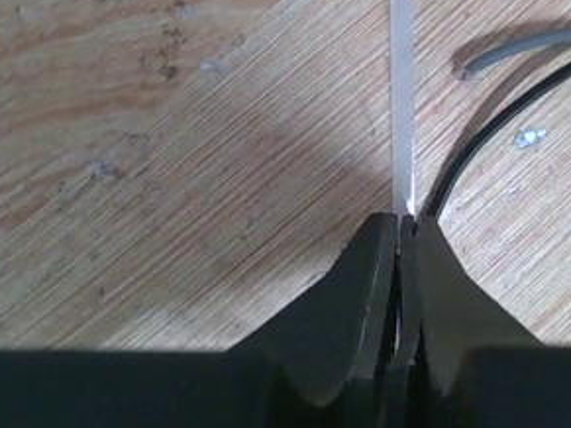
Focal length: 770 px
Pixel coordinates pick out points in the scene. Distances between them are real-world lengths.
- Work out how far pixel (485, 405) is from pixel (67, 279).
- Roughly 0.119 m
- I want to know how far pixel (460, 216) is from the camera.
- Roughly 0.157 m
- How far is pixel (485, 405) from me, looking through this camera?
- Roughly 0.033 m
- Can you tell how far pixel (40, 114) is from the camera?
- Roughly 0.131 m
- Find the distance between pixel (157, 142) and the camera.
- Roughly 0.137 m
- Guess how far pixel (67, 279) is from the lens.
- Roughly 0.143 m
